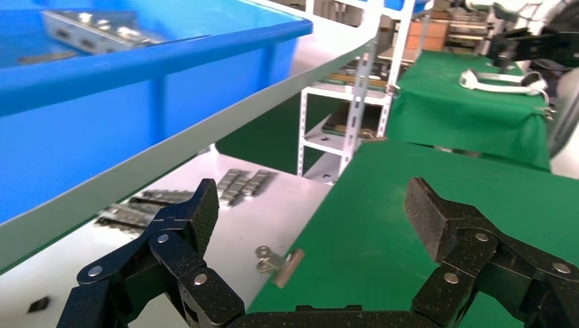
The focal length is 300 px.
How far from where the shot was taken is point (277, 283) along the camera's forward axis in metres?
0.356

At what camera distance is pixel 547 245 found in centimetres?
41.5

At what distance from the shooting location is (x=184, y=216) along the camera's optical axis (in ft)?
0.404

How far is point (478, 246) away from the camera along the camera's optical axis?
0.100 m

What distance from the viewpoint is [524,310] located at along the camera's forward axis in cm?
9.9

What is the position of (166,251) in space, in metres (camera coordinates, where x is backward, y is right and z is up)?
(-0.100, -0.042, -0.029)

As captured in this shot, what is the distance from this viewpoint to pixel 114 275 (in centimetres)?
9.2

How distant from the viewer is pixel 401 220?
0.455 meters

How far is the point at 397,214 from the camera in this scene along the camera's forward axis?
46.4 centimetres

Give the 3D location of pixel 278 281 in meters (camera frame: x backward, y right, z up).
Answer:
(-0.358, -0.014, -0.137)

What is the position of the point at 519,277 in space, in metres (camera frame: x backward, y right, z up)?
(-0.095, 0.074, -0.035)

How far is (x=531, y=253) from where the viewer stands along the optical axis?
0.321 feet
